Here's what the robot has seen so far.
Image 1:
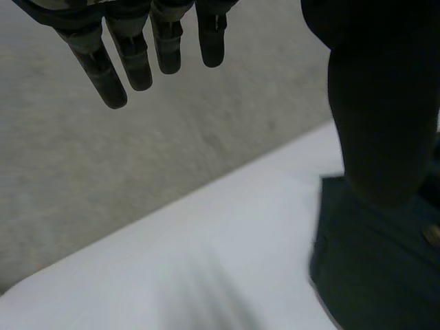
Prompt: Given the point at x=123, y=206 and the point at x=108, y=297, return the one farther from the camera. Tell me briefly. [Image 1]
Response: Looks like the point at x=123, y=206.

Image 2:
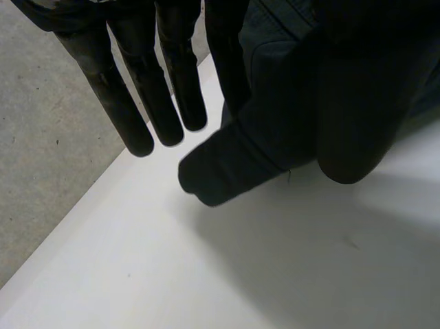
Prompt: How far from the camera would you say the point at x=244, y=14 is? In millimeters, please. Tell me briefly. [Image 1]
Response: Approximately 678 mm.

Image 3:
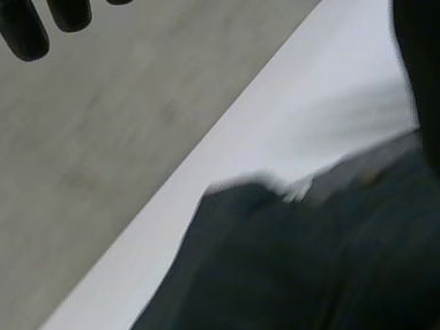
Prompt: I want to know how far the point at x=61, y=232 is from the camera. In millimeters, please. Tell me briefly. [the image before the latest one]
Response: Somewhere near 471 mm.

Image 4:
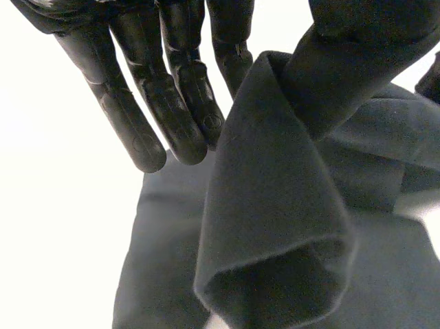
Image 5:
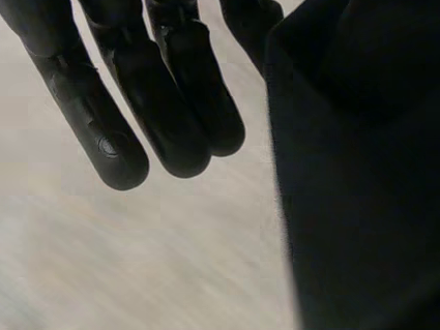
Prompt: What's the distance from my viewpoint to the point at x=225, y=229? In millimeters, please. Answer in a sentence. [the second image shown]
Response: It's about 255 mm away.

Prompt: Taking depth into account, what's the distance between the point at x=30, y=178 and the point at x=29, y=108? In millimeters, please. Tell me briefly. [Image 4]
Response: About 163 mm, straight-line.

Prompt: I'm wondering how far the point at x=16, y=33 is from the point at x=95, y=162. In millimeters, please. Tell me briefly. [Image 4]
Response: roughly 311 mm

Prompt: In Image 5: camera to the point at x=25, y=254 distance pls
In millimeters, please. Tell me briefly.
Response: 538 mm, roughly.

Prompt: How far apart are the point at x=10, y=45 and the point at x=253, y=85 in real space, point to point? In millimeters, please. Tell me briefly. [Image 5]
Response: 334 mm

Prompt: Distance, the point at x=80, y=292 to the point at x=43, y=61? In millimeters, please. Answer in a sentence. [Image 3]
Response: I get 326 mm.

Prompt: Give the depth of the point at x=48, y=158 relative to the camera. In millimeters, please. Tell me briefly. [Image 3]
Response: Depth: 629 mm.

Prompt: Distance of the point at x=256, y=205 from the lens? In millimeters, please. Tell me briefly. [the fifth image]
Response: Approximately 547 mm.

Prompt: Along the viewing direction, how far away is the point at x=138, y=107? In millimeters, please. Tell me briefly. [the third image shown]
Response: 700 mm from the camera.

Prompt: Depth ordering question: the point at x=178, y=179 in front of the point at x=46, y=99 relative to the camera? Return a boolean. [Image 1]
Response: false

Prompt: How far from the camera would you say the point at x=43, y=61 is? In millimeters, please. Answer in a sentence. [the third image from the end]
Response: That's 629 mm.

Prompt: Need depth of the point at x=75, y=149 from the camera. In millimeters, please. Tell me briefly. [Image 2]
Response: 516 mm, roughly.

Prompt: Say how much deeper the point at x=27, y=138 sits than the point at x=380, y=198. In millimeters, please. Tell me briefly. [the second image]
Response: by 275 mm

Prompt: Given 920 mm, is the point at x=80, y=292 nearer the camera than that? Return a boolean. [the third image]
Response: true

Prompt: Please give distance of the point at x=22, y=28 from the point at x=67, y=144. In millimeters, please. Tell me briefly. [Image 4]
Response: Just about 263 mm.

